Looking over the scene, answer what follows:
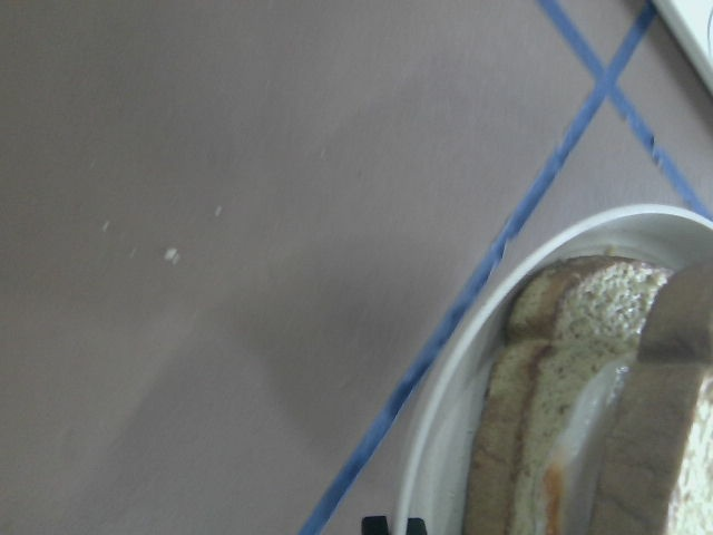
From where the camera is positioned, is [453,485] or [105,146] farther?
[105,146]

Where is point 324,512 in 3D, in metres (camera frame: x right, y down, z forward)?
(-0.016, 0.117, 0.250)

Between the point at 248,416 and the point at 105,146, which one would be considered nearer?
the point at 105,146

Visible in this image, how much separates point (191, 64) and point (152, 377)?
0.129 meters

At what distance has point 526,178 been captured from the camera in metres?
0.277

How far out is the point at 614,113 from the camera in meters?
0.296

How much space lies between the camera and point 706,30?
30.9 centimetres

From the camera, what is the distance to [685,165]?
323 millimetres

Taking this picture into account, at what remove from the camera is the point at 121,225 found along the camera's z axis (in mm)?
205

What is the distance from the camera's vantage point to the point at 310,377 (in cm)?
24.1

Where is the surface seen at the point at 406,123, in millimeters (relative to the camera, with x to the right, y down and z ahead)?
(23, -70, 247)

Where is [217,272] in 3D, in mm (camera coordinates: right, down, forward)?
(-59, 1, 220)

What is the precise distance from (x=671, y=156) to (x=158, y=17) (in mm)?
295

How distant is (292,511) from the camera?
244mm

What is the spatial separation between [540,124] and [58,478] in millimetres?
279

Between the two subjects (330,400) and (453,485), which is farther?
(330,400)

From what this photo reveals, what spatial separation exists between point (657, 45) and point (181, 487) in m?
0.350

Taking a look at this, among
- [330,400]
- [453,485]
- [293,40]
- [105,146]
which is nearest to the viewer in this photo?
[453,485]

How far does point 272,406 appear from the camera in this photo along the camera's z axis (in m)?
0.235

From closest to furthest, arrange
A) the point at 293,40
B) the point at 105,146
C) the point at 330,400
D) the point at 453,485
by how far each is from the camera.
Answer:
the point at 453,485 < the point at 105,146 < the point at 293,40 < the point at 330,400

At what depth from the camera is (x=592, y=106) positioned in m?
0.290

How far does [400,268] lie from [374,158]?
0.054 meters

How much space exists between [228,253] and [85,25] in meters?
0.101
